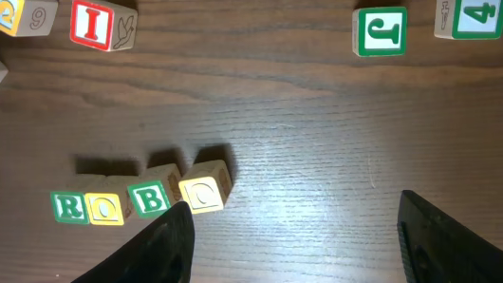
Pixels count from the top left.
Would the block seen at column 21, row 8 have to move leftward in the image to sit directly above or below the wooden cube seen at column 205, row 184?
no

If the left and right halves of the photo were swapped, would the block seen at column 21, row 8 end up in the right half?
yes

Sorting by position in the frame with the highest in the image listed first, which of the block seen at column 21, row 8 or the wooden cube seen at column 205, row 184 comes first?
the block

